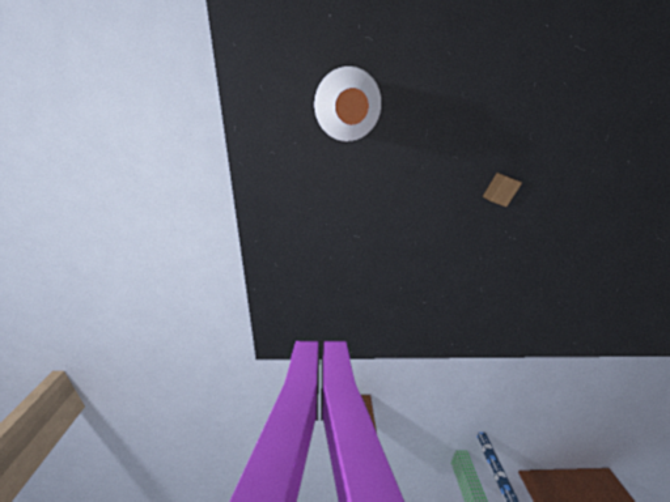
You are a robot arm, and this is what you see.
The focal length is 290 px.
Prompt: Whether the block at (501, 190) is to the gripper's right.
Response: Yep.

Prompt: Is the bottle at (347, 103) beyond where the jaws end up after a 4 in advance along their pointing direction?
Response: Yep.

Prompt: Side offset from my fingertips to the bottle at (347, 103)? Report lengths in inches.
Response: Right: 0.9 in.

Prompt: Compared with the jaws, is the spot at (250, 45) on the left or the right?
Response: Left.

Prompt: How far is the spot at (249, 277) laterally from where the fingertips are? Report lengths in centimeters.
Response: Left: 13.8 cm.

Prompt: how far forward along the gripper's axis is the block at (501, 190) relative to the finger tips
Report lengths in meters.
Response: 0.344 m.

